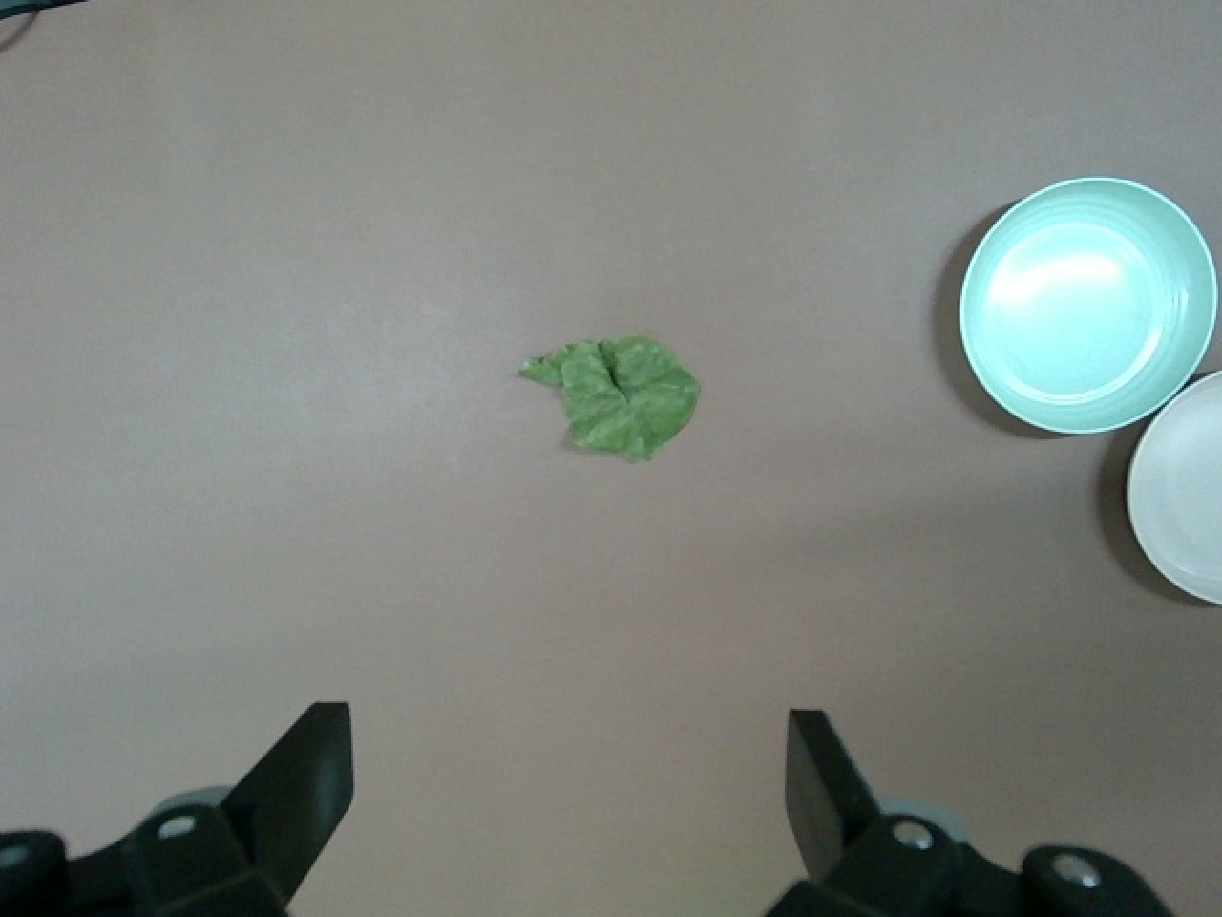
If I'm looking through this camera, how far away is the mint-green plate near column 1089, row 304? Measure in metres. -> 0.596 metres
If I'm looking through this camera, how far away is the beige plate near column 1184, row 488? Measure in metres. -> 0.605 metres
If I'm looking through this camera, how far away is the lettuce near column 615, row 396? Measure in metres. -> 0.607 metres
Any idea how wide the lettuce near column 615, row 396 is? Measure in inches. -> 4.1 inches
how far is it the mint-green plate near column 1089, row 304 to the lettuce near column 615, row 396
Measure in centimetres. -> 39.2 centimetres
